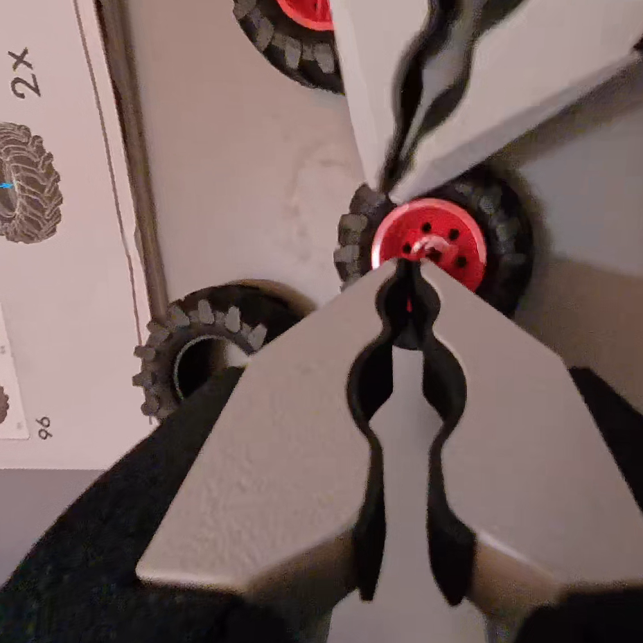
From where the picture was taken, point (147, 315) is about 0.203 meters away.
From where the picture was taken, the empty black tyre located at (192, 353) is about 0.192 meters away.
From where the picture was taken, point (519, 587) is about 0.063 meters away.
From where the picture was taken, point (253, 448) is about 0.084 meters away.
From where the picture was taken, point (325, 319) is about 0.111 meters away.
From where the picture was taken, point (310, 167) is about 0.180 meters away.
